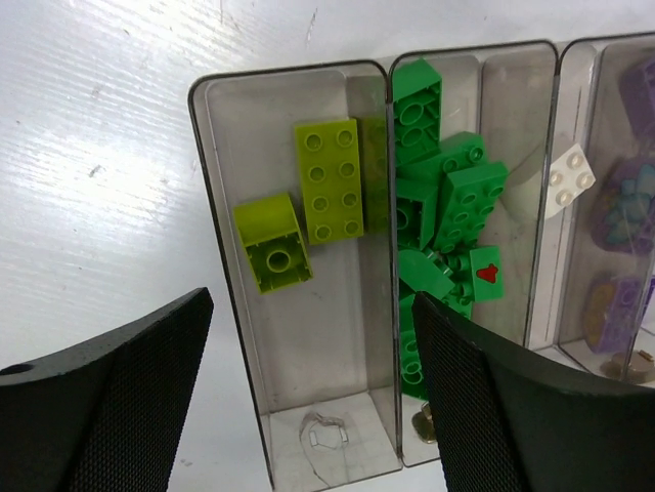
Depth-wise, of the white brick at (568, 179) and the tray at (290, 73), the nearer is the tray.
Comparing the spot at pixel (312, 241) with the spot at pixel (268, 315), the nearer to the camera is the spot at pixel (312, 241).
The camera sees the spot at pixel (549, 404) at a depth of 6.0 centimetres.
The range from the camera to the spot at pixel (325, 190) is 20.9 centimetres.
